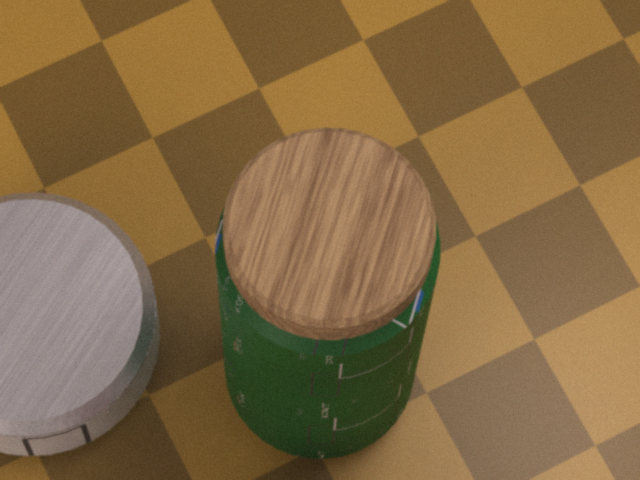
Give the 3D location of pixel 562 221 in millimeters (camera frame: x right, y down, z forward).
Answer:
(86, -7, 750)

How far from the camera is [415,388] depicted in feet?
2.391

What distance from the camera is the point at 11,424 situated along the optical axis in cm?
68.7

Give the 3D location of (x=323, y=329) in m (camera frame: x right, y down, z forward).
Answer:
(0.001, 0.025, 0.584)

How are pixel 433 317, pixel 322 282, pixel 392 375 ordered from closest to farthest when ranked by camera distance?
pixel 322 282, pixel 392 375, pixel 433 317

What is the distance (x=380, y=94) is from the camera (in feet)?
2.511

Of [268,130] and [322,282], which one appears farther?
[268,130]

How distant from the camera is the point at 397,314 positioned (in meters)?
0.594

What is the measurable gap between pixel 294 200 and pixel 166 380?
15.5 centimetres

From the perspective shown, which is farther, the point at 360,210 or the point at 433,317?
the point at 433,317

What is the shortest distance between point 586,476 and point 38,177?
219 mm

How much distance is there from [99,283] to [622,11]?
22.2 cm

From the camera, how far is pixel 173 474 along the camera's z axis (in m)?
0.717

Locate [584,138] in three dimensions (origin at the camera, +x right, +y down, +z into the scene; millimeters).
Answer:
(95, -36, 761)

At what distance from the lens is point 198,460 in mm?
719

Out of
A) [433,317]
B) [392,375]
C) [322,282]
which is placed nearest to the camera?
[322,282]

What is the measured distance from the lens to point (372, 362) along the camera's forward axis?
0.614 metres

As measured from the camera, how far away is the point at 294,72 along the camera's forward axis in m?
0.768

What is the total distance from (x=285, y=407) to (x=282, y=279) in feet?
0.281

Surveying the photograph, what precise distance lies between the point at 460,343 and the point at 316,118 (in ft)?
0.321

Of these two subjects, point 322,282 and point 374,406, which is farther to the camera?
point 374,406

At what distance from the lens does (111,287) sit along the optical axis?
0.702 m

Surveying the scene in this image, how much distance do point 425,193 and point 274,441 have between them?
5.69 inches
